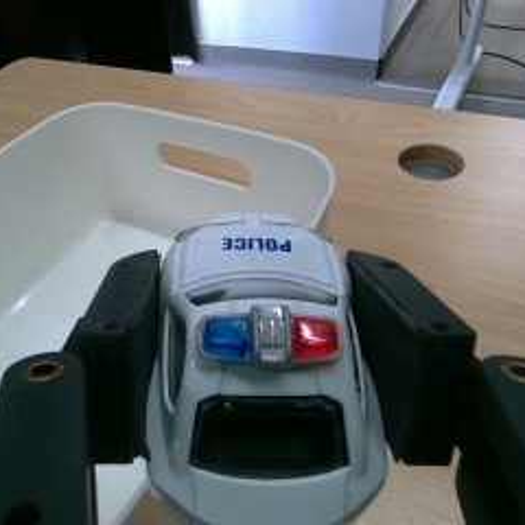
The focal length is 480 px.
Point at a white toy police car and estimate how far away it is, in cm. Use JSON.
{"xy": [265, 436], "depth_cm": 7.7}
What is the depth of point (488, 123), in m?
0.407
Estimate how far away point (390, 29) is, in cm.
171.5
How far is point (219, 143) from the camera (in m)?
0.287
